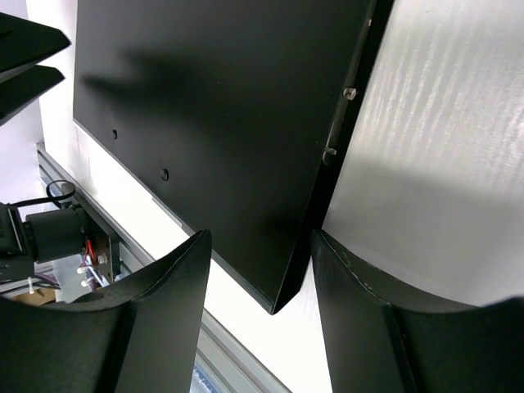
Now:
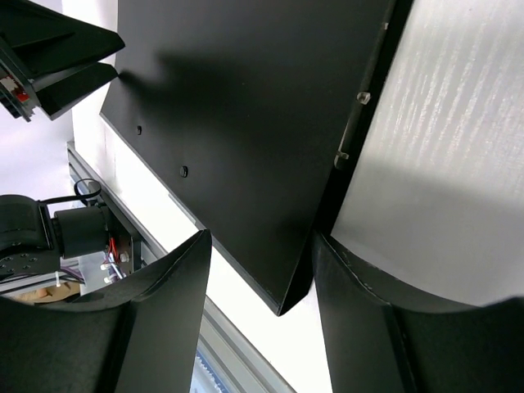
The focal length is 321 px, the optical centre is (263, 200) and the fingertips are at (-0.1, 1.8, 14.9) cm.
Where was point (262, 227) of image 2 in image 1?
[250, 226]
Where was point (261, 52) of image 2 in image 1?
[238, 51]
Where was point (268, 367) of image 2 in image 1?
[261, 367]
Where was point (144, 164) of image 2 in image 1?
[124, 168]
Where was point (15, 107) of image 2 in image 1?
out of view
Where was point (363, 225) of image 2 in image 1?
[353, 221]
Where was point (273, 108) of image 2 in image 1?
[254, 106]
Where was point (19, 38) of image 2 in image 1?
out of view
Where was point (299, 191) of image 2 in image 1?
[287, 188]
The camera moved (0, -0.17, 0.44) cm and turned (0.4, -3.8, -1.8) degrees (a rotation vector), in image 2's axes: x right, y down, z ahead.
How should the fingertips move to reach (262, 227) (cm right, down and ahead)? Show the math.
Same point in image 1: (250, 226)
Lens distortion: small
Corrected for the turn = (250, 226) rotated by (-0.4, 3.8, 1.8) degrees = (270, 228)
Parallax in x = 270 − 262 = 8 px, too small to triangulate
Depth ≈ 17.0 cm
Right of the camera = (x − centre x) × depth / focal length = (262 − 263) × 17.0 / 321 = -0.1 cm
Down from the camera = (y − centre y) × depth / focal length = (227 − 200) × 17.0 / 321 = 1.4 cm
Offset = (right, down, depth) − fingertips = (-0.1, 1.4, 17.0) − (-0.1, 1.8, 14.9) = (0.0, -0.4, 2.1) cm
Between the fingers? no
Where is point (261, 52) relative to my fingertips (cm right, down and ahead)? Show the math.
Same point in image 1: (238, 51)
Lens distortion: small
Corrected for the turn = (238, 51) rotated by (-0.4, 3.8, 1.8) degrees = (264, 54)
Parallax in x = 264 − 261 = 3 px, too small to triangulate
Depth ≈ 15.4 cm
Right of the camera = (x − centre x) × depth / focal length = (261 − 263) × 15.4 / 321 = -0.1 cm
Down from the camera = (y − centre y) × depth / focal length = (52 − 200) × 15.4 / 321 = -7.1 cm
Offset = (right, down, depth) − fingertips = (-0.1, -7.1, 15.4) − (-0.1, 1.8, 14.9) = (0.0, -8.9, 0.5) cm
Between the fingers? no
